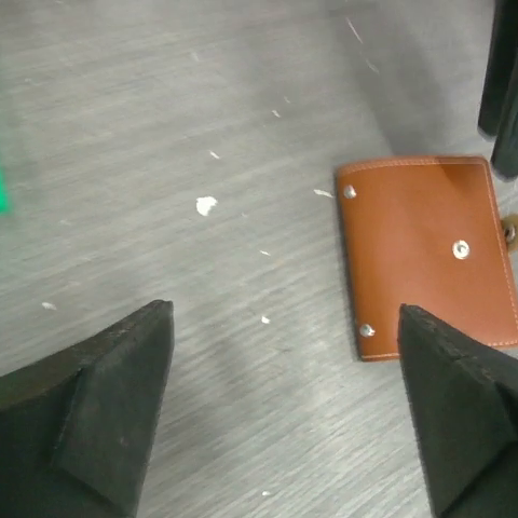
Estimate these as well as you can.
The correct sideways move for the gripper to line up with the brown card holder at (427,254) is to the right.
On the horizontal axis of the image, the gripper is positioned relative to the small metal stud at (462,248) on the left.
